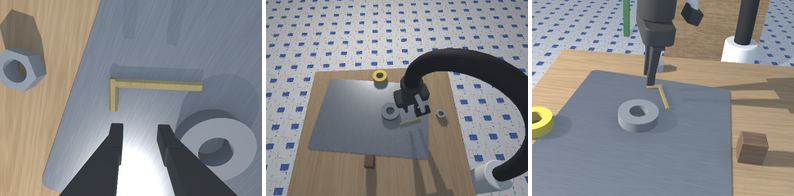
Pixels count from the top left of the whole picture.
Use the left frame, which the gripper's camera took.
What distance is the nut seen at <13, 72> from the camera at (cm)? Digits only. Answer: 15.2
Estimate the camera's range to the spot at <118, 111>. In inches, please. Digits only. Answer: 6.5
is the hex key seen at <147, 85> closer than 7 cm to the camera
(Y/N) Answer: N.
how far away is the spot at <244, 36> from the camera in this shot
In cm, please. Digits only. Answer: 13.7
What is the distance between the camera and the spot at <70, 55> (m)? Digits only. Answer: 0.151
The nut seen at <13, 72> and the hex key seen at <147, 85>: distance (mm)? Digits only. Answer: 123
